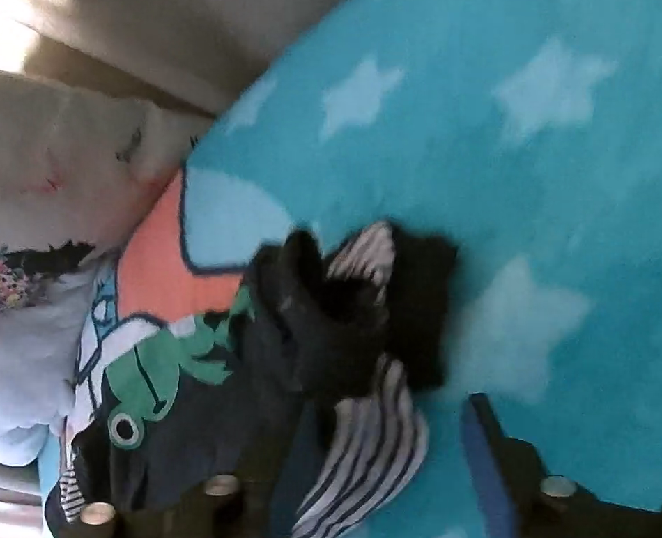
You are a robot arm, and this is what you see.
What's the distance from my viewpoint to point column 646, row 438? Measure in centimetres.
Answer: The depth is 10.9 centimetres.
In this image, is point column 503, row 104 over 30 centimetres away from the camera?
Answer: nope
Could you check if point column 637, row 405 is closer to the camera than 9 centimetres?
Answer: nope
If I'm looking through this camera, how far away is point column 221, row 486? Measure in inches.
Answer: Roughly 3.1 inches.
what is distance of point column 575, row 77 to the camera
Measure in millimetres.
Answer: I'd estimate 162 millimetres.
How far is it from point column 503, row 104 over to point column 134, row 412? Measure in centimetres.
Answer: approx 30.2 centimetres
